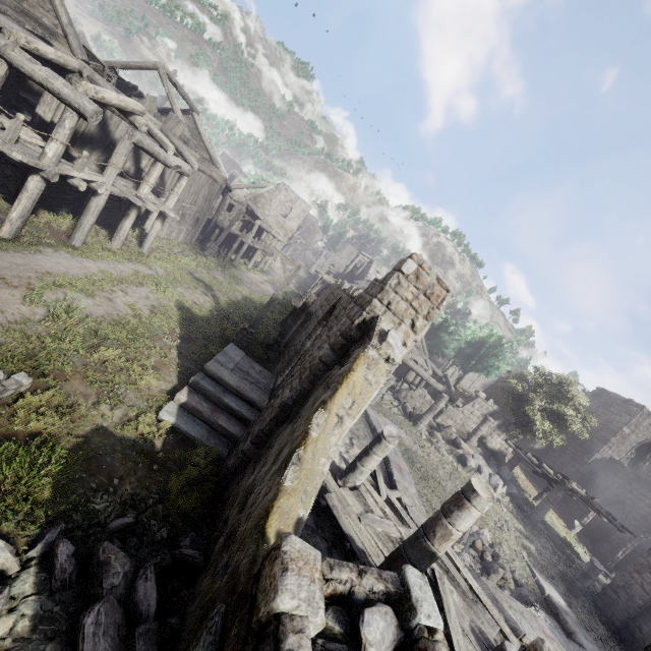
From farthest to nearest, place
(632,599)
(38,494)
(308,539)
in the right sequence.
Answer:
1. (632,599)
2. (308,539)
3. (38,494)

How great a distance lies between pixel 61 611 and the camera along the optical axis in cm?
421

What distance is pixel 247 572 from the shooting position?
399 centimetres

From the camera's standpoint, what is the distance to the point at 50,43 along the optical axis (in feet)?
37.2

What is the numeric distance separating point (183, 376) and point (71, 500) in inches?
201

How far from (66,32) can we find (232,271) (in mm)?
16570

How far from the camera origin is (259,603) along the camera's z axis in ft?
8.34

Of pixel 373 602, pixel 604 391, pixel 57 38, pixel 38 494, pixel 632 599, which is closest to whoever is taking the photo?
pixel 373 602

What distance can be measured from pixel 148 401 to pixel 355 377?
19.0 ft

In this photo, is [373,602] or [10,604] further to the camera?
[10,604]

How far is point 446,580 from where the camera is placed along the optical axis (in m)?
7.86

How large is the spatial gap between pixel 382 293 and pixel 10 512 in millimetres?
7104

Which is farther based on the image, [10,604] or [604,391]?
[604,391]

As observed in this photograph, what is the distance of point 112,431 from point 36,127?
39.4ft

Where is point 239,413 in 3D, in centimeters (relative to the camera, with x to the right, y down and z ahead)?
(-261, 267, 989)

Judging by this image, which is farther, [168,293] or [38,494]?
[168,293]

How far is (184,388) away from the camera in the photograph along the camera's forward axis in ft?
30.6

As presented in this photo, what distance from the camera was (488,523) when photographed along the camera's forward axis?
15.4m

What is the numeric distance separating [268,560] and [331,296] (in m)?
12.3

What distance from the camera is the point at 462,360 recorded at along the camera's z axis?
118 ft

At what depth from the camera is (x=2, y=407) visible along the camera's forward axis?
19.7 ft

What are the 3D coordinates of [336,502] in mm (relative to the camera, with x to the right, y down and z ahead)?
(265, 4405, 8078)

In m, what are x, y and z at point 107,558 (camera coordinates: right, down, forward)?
(-3.11, 3.32, 4.63)
